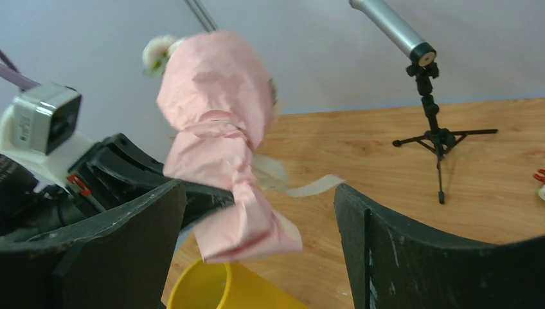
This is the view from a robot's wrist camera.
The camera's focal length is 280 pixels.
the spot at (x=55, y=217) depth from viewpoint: 232 mm.
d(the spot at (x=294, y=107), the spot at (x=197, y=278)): 754 mm.
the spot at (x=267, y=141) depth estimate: 971 mm.
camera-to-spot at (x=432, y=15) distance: 534 mm.
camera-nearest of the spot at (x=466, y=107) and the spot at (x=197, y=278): The spot at (x=197, y=278).
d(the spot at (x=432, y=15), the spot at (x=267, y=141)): 592 mm.
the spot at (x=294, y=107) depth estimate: 985 mm.
